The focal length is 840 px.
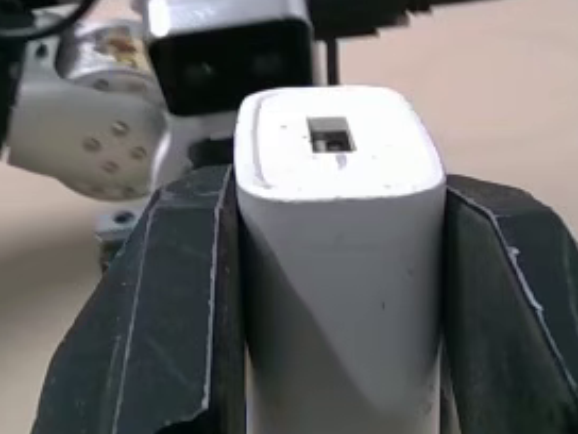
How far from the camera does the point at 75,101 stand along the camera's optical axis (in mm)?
293

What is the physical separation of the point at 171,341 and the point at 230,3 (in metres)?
0.15

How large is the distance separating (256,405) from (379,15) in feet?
0.53

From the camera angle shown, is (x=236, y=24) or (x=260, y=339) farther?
(x=236, y=24)

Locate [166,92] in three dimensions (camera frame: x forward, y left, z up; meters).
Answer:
(0.219, 0.032, 0.033)

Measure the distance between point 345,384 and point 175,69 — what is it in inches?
5.28

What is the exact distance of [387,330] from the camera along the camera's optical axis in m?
0.09

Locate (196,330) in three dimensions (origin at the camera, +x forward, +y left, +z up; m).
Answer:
(0.065, 0.007, -0.009)

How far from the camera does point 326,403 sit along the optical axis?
0.09 m

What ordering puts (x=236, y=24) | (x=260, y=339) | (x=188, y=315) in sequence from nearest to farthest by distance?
1. (x=188, y=315)
2. (x=260, y=339)
3. (x=236, y=24)

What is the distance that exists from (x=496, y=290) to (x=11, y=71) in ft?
0.82

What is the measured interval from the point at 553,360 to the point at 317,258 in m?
0.03

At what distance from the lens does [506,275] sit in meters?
0.07

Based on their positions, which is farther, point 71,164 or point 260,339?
point 71,164

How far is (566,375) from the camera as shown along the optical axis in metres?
0.06

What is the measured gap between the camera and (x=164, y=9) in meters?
0.20

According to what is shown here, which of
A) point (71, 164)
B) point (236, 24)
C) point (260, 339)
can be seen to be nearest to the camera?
point (260, 339)

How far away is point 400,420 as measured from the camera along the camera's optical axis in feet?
0.32

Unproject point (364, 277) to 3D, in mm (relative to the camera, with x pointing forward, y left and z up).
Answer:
(86, -8, -6)

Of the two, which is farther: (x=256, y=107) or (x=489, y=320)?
(x=256, y=107)

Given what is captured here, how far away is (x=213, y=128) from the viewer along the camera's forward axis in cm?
23.7

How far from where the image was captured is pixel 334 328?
0.09 metres

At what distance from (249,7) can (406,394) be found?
127 millimetres
